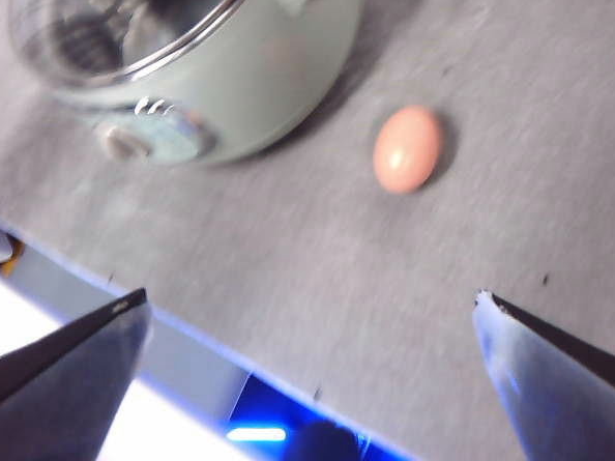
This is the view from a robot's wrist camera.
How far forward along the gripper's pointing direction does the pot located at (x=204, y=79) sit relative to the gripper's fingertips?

approx. 18.3 cm

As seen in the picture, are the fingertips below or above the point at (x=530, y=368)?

above

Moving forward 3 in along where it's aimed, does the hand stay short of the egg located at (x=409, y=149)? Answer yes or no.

yes

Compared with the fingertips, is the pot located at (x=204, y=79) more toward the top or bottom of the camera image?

top

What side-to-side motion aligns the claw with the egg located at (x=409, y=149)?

right 6.3 cm

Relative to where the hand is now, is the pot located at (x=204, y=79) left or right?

left

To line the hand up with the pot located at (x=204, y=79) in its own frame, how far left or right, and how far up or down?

left 6.7 cm and up 4.4 cm

